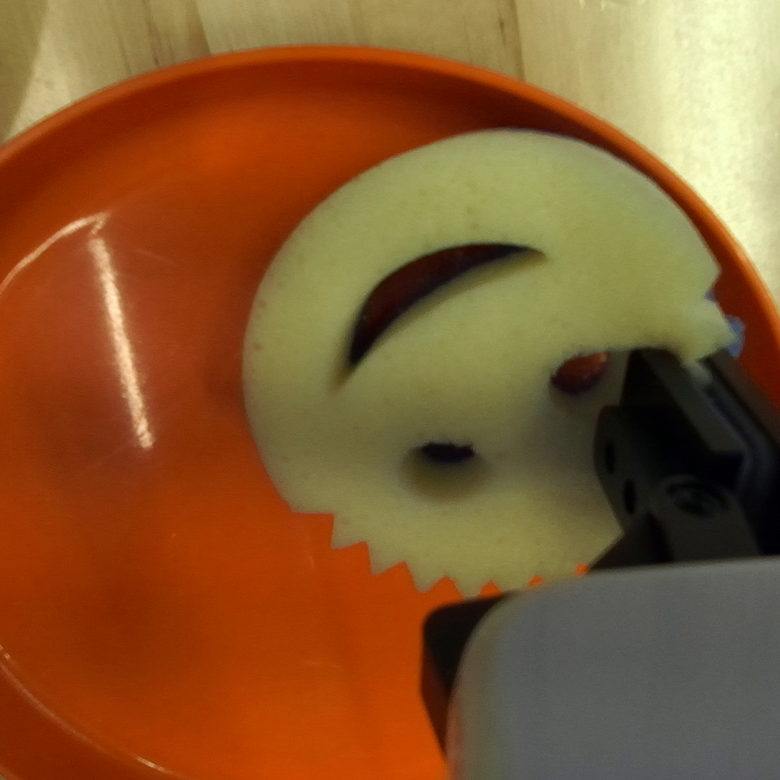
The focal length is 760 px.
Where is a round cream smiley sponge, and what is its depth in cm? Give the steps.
Location: (484, 391)
Endpoints: (355, 544), (599, 148)
Apparent size = sqrt((599 - 355)^2 + (544 - 148)^2) = 465 px
Actual size ≈ 9.8 cm
Depth = focal length * actual size / apparent size = 760 * 9.8 / 465 = 16.0 cm
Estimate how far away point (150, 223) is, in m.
0.19
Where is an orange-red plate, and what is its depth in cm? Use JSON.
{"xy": [110, 578], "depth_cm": 22.9}
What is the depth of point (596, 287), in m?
0.14
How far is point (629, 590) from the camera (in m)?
0.08
